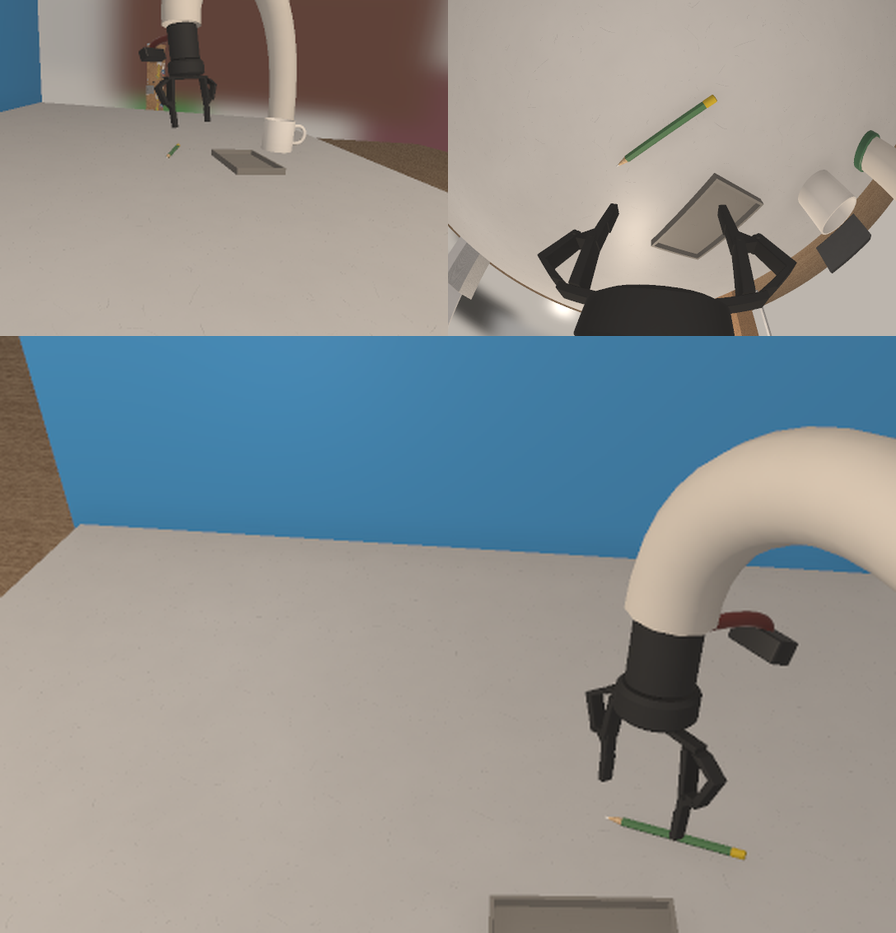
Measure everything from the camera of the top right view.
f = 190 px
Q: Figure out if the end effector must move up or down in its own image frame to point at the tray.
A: down
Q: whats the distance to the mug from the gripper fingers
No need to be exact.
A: 10 inches
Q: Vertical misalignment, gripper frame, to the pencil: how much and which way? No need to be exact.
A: up 3 inches
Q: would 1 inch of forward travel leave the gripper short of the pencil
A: yes
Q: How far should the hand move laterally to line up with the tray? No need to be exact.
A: right 2 inches
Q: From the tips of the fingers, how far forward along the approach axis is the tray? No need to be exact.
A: 3 inches
